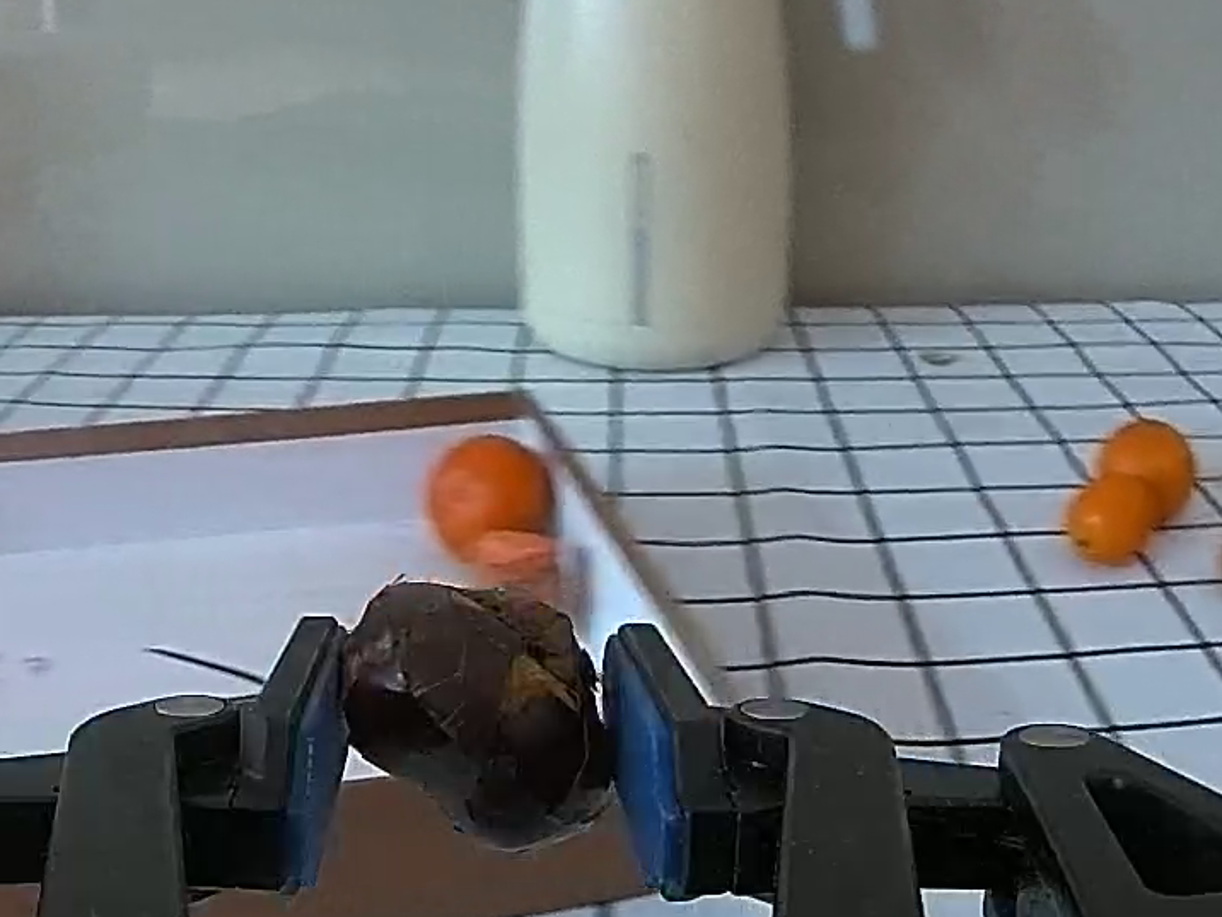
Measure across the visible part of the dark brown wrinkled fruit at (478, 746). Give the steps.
Physical span ≈ 2.8 cm
Edges: (478, 589), (478, 835)
Apparent span = 835 − 589 = 246 px
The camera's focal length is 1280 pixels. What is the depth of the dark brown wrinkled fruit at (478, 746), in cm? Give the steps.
Distance from the camera = focal length × physical span ÷ apparent span = 1280 × 2.8 ÷ 246 = 14.6 cm
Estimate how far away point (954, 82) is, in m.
0.67
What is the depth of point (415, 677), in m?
0.14
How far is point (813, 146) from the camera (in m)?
0.69
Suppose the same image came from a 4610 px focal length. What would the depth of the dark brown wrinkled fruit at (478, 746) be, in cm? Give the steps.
Distance from the camera = focal length × physical span ÷ apparent span = 4610 × 2.8 ÷ 246 = 52.5 cm
